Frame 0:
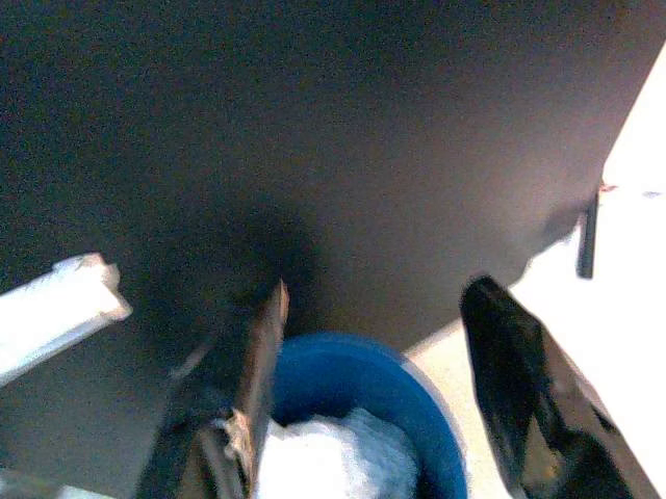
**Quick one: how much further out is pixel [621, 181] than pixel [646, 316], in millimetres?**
approx. 188 mm

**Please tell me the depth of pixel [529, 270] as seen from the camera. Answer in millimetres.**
approx. 860 mm

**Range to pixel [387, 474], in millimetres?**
approx. 505 mm

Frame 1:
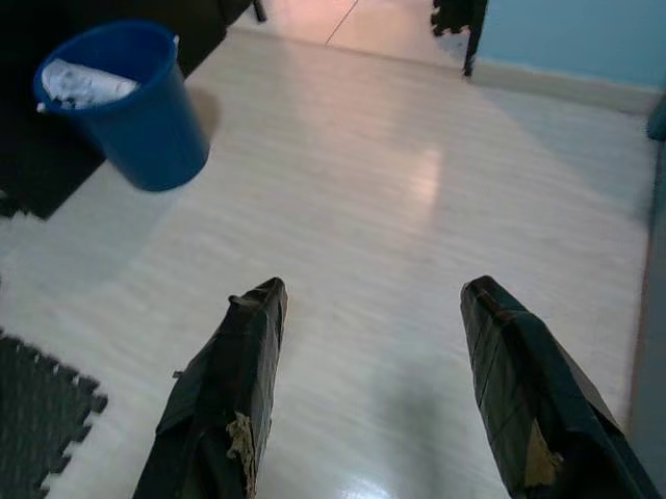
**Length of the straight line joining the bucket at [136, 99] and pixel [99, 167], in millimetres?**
approx. 357 mm

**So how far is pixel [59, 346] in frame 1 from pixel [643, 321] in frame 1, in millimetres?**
approx. 1105 mm

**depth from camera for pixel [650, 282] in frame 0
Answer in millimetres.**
approx. 829 mm

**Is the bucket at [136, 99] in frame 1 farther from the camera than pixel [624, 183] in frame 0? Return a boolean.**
false

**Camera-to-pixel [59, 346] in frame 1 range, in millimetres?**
approx. 842 mm

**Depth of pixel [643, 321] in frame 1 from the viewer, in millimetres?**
approx. 742 mm

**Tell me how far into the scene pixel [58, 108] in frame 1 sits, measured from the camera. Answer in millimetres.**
approx. 817 mm

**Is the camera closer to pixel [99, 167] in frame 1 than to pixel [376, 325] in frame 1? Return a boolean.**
false

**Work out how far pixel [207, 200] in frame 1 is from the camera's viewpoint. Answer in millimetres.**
approx. 996 mm

